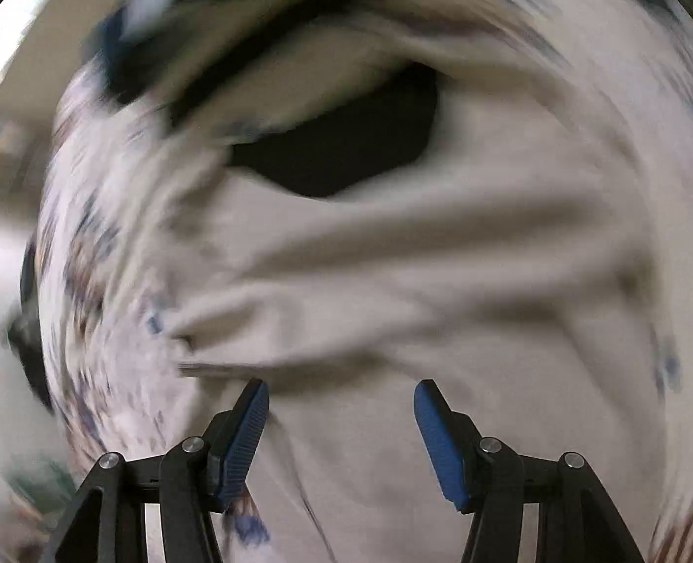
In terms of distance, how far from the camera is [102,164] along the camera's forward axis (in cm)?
21.9

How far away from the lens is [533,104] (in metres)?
0.09

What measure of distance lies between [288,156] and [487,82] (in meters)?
0.10

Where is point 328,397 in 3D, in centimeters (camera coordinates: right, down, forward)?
(-0.7, 4.8, 11.9)

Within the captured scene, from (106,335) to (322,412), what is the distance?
0.621ft

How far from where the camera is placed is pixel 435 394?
9.6 centimetres

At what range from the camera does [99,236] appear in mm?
199

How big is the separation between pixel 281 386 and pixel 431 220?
9.2 centimetres

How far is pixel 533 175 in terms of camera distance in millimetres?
93

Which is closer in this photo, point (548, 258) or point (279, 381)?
point (548, 258)

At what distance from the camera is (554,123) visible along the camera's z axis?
0.09 metres

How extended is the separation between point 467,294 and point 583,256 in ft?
0.16

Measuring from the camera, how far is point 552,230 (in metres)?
0.09

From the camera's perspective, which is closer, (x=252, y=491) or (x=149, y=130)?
(x=252, y=491)

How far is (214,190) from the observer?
151 millimetres

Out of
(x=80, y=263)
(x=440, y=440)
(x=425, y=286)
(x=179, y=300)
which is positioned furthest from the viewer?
(x=80, y=263)

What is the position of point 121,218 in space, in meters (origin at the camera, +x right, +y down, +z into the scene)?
(-0.172, -0.053, 0.185)

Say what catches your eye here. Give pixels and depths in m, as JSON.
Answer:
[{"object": "cream garment", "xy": [417, 288], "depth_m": 0.110}]
